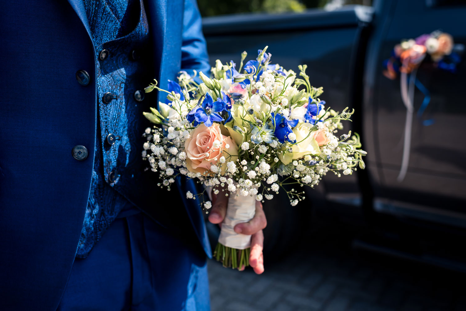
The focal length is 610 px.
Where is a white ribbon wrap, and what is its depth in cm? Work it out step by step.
Pixel: (235, 217)
Edge pixels: (231, 247), (243, 196)
Span in pixels = sqrt((243 - 231)**2 + (247 - 196)**2) = 52 px
Real span ~ 7.3 cm
Distance from the camera = focal length * real span / span in pixels = 610 * 7.3 / 52 = 85.6 cm
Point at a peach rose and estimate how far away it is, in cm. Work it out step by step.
Pixel: (208, 148)
Edge pixels: (186, 157), (231, 139)
Span in pixels = sqrt((231 - 186)**2 + (157 - 139)**2) = 48 px
Real span ~ 6.1 cm
Distance from the camera = focal length * real span / span in pixels = 610 * 6.1 / 48 = 77.5 cm
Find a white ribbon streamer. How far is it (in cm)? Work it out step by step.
Pixel: (408, 118)
Edge pixels: (402, 181), (408, 59)
Span in pixels = sqrt((408 - 402)**2 + (181 - 59)**2) = 122 px
Real span ~ 26.5 cm
Distance from the camera = focal length * real span / span in pixels = 610 * 26.5 / 122 = 132.5 cm
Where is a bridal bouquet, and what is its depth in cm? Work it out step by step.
Pixel: (247, 139)
Edge pixels: (144, 143), (358, 138)
Span in pixels = sqrt((358 - 144)**2 + (143 - 138)**2) = 214 px
Real span ~ 27.9 cm
Distance from the camera = focal length * real span / span in pixels = 610 * 27.9 / 214 = 79.5 cm
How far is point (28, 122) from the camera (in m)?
0.768
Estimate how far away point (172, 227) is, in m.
0.864
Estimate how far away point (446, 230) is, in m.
1.365
